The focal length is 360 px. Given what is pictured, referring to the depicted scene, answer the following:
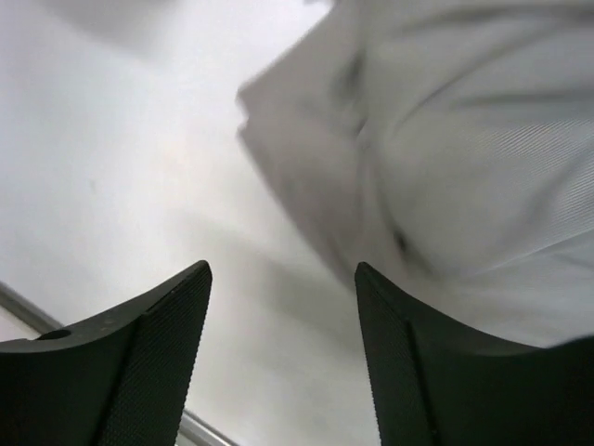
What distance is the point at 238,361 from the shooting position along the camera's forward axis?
25.4 cm

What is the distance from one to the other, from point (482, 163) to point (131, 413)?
173 millimetres

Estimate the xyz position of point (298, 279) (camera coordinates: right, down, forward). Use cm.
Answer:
(0.1, 3.1, 22.3)

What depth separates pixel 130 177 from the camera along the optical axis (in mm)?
249

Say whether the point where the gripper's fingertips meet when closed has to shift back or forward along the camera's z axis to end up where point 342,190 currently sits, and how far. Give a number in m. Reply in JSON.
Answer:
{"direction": "forward", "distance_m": 0.052}

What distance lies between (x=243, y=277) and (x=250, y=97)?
0.11m

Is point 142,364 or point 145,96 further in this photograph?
point 145,96

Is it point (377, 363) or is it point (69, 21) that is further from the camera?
point (69, 21)

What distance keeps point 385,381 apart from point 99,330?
7.4 cm

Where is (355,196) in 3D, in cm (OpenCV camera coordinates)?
(3.2, -1.8, 19.9)

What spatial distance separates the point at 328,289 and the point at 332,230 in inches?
1.43

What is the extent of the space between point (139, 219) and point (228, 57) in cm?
12.6

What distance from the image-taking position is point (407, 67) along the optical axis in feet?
0.57

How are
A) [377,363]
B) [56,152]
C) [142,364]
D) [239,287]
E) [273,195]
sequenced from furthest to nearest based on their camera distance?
[56,152], [239,287], [273,195], [377,363], [142,364]

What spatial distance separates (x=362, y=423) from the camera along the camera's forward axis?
0.760 feet

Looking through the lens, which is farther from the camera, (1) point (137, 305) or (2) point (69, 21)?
(2) point (69, 21)

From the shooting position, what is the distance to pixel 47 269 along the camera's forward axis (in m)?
0.30

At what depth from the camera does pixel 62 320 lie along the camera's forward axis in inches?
12.21

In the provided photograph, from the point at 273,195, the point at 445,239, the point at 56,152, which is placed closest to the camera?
the point at 445,239

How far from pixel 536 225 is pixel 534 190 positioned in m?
0.02

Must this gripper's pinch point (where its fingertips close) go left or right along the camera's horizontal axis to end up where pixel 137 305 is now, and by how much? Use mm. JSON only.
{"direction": "left", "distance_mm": 36}

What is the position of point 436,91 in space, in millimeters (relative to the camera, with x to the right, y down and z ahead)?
(67, -66, 173)

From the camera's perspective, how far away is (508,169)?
0.17 m

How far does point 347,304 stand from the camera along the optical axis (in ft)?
0.71

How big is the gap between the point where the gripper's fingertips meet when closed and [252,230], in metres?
0.08

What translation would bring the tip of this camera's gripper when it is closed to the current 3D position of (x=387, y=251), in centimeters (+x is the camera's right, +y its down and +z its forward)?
(5.6, -0.4, 5.1)

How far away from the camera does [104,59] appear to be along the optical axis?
0.766 feet
